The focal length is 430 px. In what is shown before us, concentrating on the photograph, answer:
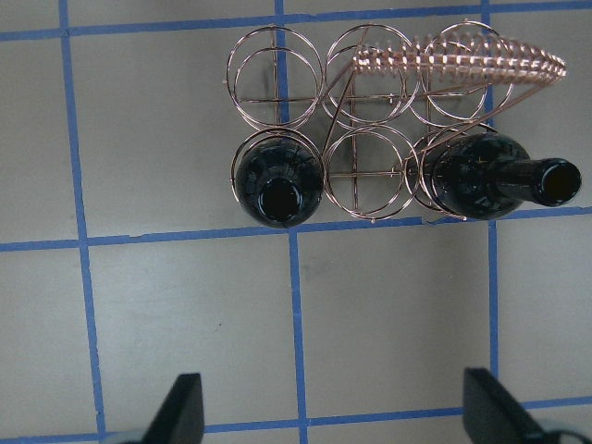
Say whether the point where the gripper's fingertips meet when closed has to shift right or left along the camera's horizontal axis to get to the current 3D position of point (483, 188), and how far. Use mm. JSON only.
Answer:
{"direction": "right", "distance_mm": 129}

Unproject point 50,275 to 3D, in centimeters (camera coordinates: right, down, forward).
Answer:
(-29.7, 6.6, 50.4)

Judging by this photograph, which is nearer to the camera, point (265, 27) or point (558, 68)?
point (558, 68)

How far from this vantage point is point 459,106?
19.65 inches

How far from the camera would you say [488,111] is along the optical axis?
50.1 centimetres

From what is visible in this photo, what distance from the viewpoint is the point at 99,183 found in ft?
1.628

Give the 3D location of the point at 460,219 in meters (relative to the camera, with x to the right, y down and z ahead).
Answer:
(0.189, 0.001, 0.509)

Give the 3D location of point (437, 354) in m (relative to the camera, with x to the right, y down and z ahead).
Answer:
(0.166, 0.166, 0.523)

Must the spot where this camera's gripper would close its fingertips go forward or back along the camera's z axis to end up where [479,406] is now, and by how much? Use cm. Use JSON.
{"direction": "back", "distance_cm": 2.8}

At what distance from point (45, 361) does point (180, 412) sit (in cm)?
49.4

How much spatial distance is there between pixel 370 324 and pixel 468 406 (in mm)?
383

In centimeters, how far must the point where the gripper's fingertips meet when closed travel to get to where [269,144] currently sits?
22.2

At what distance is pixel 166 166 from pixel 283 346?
0.255 m

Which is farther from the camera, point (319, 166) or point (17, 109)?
point (17, 109)

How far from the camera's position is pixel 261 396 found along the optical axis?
0.522 metres

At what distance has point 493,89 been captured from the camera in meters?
0.500

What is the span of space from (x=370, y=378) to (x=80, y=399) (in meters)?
0.354

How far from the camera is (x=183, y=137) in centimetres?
49.4

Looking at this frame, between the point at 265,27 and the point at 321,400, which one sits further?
the point at 321,400

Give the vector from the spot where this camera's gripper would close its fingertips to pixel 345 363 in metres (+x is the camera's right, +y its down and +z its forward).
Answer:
(0.043, 0.115, 0.361)

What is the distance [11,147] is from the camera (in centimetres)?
49.0

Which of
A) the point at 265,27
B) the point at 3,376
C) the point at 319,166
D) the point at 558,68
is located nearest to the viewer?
the point at 558,68

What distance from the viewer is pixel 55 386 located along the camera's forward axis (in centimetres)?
51.5

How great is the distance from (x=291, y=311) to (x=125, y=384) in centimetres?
22.1

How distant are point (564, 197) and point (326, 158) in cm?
26.3

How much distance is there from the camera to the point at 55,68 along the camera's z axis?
19.03 inches

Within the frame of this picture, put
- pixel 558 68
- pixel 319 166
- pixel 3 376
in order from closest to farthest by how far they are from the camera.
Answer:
pixel 558 68
pixel 319 166
pixel 3 376
